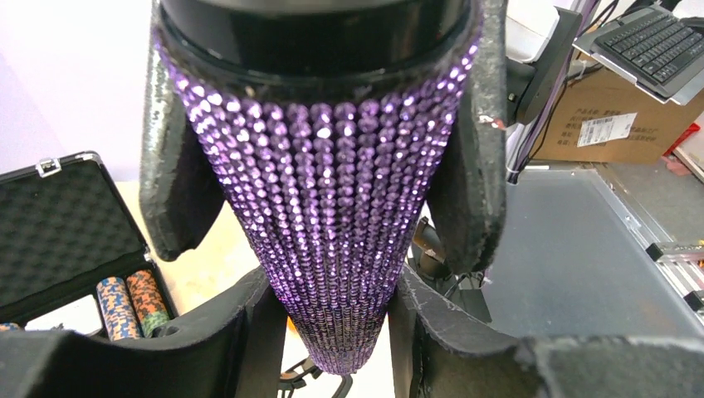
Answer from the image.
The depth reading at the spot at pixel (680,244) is 734mm.
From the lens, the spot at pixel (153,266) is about 628mm away.
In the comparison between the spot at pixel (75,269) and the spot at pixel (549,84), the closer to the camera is the spot at pixel (549,84).
